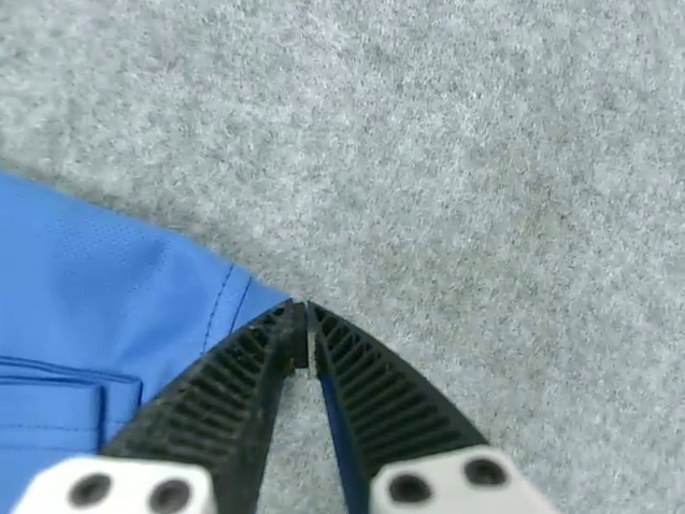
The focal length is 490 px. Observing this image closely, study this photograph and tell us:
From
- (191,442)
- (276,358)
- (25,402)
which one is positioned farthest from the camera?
(25,402)

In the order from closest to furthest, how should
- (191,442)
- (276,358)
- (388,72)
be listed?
1. (191,442)
2. (276,358)
3. (388,72)

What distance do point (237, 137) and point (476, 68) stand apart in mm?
101

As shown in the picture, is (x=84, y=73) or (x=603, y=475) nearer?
(x=84, y=73)

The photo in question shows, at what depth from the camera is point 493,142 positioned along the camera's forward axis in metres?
0.20

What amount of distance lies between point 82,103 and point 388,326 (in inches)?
5.36

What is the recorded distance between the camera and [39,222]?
151mm

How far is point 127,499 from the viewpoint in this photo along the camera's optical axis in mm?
70

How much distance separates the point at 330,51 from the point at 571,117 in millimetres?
110

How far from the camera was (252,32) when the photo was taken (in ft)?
0.57

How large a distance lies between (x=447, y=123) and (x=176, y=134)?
105 mm

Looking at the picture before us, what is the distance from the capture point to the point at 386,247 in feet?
0.64

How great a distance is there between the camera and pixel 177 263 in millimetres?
157

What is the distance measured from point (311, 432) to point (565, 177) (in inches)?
6.00

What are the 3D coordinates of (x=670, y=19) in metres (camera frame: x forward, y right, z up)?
(0.226, 0.152, 0.110)

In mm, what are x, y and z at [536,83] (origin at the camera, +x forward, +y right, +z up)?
(208, 82, 73)

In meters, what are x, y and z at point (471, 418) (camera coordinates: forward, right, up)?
(0.210, 0.055, -0.069)

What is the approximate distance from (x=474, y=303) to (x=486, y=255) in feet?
0.07

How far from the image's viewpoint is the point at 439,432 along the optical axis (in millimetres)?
88

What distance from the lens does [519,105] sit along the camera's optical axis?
206mm

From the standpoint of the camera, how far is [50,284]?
154 millimetres

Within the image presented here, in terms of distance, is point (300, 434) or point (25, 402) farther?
point (300, 434)

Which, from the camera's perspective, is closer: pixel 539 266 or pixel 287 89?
pixel 287 89
